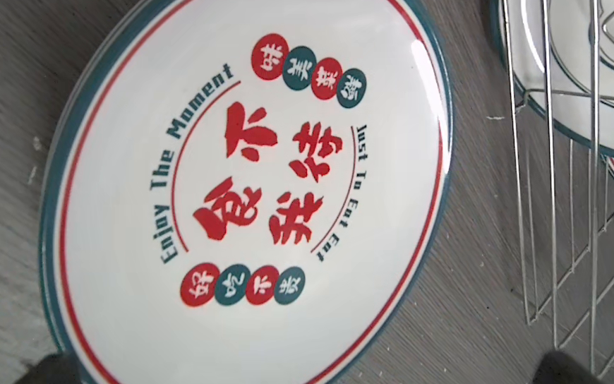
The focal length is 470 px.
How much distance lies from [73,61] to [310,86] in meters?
0.094

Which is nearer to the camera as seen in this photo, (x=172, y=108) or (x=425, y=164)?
(x=172, y=108)

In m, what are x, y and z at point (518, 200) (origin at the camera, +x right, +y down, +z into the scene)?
(0.170, 0.003, 0.389)

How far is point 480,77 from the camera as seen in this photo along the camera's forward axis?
0.312m

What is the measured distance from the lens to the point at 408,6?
0.205 meters

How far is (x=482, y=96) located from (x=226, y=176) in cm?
20.6

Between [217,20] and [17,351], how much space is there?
142mm

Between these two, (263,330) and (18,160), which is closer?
(18,160)

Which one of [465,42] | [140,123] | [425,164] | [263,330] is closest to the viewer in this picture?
[140,123]

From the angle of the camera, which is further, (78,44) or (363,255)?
(363,255)

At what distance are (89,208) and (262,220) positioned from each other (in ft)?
0.254

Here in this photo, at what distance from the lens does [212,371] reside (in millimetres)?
211

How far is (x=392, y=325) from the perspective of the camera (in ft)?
1.117

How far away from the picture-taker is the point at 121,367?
17.7 centimetres

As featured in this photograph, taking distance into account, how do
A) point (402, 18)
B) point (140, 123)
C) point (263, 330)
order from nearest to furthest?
point (140, 123) < point (402, 18) < point (263, 330)

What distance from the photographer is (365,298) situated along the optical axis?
260 mm

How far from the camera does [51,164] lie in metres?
0.143

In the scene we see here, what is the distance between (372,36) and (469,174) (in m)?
0.168

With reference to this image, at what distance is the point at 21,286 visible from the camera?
0.184m

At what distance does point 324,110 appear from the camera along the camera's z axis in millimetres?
212

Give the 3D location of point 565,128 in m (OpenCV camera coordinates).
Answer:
(0.162, -0.039, 0.297)

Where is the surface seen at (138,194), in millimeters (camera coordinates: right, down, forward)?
(-59, 0, 169)

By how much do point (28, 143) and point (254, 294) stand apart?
0.111 meters
